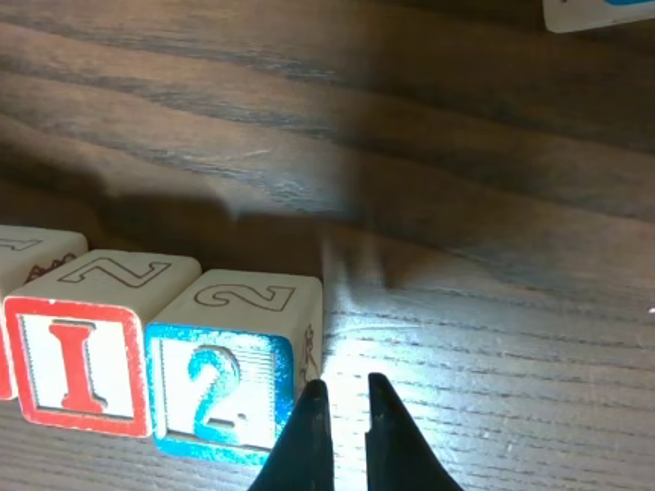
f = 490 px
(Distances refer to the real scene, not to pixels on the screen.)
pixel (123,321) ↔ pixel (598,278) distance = 9.9 centimetres
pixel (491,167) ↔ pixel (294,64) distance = 4.7 centimetres
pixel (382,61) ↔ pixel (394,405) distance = 6.7 centimetres
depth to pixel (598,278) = 10.7 centimetres
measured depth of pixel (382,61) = 10.1 centimetres
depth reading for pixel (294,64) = 10.4 centimetres
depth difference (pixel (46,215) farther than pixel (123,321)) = 3.0 centimetres
